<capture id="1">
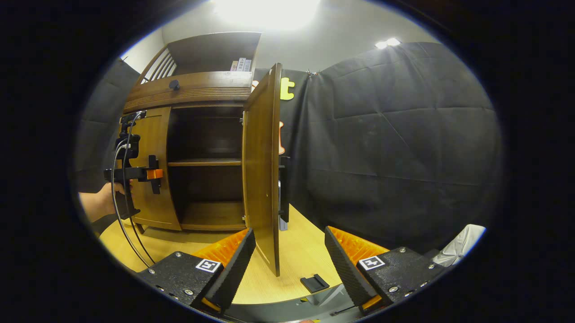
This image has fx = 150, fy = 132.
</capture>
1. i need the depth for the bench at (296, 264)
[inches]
14.2 inches.
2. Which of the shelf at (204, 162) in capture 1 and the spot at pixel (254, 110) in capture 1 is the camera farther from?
I think the shelf at (204, 162) in capture 1.
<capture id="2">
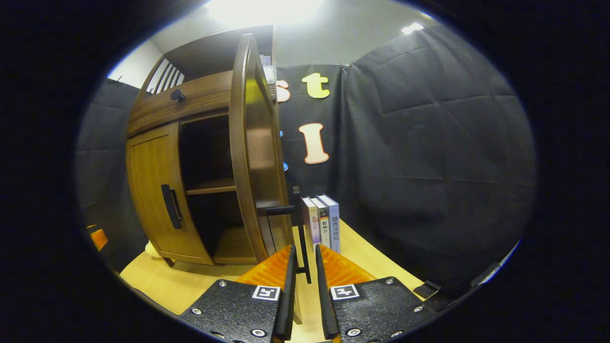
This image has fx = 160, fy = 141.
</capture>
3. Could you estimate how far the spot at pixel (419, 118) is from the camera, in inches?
Estimated at 19.5 inches.
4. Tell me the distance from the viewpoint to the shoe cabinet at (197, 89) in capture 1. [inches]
That's 14.0 inches.
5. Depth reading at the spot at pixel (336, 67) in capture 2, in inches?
I'd estimate 41.2 inches.
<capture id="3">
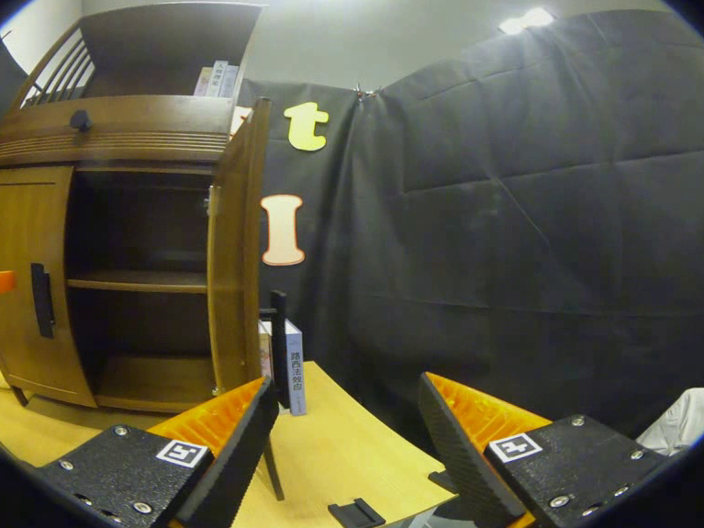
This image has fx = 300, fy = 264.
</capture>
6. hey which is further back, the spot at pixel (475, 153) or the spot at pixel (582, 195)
I think the spot at pixel (475, 153).
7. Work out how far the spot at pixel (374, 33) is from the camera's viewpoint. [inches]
Roughly 52.7 inches from the viewpoint.
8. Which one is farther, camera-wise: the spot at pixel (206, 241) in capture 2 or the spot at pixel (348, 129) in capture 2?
The spot at pixel (348, 129) in capture 2, by depth.
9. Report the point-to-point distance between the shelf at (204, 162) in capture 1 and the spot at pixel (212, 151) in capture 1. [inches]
12.2 inches
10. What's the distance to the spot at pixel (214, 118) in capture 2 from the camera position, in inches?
13.6 inches, roughly.
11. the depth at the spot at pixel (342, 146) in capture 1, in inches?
Its depth is about 31.0 inches.
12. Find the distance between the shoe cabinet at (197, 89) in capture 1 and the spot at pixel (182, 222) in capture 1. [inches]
22.3 inches or so.
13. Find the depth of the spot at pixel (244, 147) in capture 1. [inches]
16.8 inches.
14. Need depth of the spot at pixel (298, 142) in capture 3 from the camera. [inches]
Roughly 45.5 inches.
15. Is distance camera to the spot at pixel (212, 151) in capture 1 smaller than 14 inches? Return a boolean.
False
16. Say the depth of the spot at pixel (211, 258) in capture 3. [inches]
It's about 16.3 inches away.
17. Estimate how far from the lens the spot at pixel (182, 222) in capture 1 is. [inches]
Looks like 16.5 inches.
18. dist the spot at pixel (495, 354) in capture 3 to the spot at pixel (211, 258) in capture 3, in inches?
Close to 24.9 inches.
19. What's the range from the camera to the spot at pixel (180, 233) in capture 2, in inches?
I'd estimate 12.6 inches.
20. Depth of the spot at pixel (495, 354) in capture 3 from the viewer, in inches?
Approximately 23.7 inches.
